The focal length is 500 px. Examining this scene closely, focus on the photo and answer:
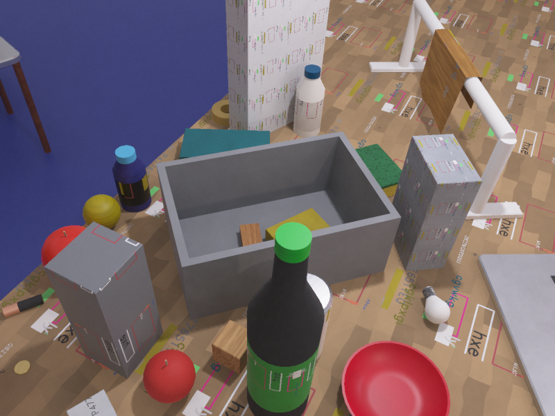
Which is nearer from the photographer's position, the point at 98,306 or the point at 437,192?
the point at 98,306

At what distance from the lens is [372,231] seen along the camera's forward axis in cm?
67.9

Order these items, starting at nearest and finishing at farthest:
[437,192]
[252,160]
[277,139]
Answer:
[437,192], [252,160], [277,139]

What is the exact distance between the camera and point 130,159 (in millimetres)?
762

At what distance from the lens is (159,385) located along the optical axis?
0.571m

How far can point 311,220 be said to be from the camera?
0.794 meters

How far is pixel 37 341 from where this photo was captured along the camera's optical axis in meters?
0.656

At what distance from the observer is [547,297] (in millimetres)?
727

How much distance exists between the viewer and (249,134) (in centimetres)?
92.3

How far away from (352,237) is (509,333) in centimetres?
25.5

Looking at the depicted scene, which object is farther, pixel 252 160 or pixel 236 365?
pixel 252 160

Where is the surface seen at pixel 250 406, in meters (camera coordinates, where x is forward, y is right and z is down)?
(0.598, -0.032, 0.239)

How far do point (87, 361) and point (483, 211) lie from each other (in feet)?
2.158

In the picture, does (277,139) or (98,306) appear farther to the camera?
(277,139)

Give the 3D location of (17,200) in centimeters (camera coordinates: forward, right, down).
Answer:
(196.9, -102.8, -3.2)

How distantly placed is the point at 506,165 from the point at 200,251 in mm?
608

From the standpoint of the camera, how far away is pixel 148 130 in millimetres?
2320

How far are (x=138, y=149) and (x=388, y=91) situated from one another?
1.400 meters

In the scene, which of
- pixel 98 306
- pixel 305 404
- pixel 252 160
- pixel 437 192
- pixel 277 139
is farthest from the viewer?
pixel 277 139

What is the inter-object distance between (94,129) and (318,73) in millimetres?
1682

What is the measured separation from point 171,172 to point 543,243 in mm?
609

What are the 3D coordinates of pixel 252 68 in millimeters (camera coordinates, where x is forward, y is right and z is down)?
(857, -42, -239)

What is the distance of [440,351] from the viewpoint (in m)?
0.671
